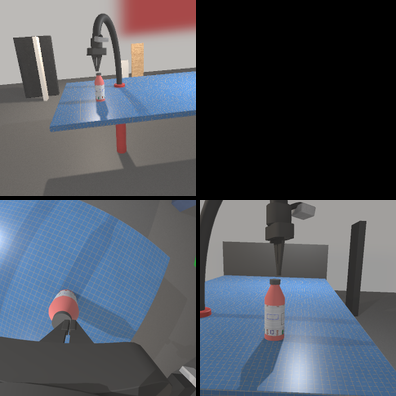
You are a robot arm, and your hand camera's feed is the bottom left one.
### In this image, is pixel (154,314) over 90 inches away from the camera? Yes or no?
No

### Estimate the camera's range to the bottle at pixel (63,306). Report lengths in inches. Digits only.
7.7

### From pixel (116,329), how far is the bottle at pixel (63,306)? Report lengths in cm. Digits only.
23.9

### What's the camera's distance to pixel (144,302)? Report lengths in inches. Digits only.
15.3

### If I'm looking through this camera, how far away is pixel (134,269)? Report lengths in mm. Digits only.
361

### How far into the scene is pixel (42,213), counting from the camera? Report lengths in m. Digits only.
0.271

